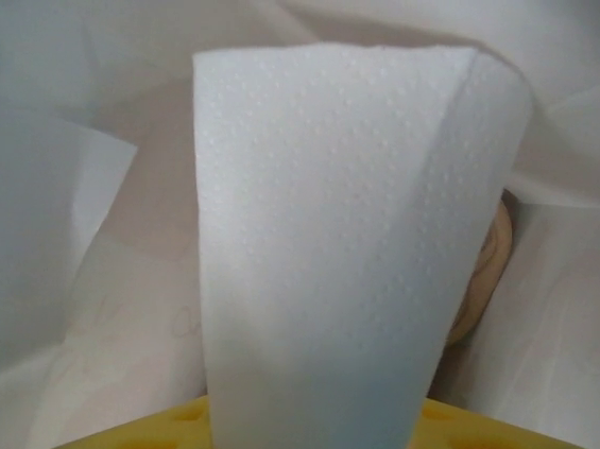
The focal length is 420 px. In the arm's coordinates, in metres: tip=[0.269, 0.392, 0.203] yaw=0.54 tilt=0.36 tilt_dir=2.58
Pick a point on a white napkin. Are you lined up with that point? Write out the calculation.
White napkin: at (335, 212)
Going straight down, the gripper lands at: (310, 413)
Gap right in the image ≈ 0.009 m
Gap up in the image ≈ 0.046 m
Image right, in the arm's axes = (cos(yaw), sin(yaw)) = (cos(0.54), sin(0.54)) = (0.858, 0.514)
Image up, in the arm's axes = (-sin(yaw), cos(yaw)) = (-0.514, 0.858)
Move = gap right · image right + gap up · image up = 0.009 · (0.858, 0.514) + 0.046 · (-0.514, 0.858) = (-0.016, 0.044) m
Goal = tip + move = (0.269, 0.392) + (-0.016, 0.044) = (0.253, 0.436) m
Length of the move = √((-0.016)² + 0.044²) = 0.047 m
Lined up (within 0.02 m)? 0.047 ≥ 0.02, so no
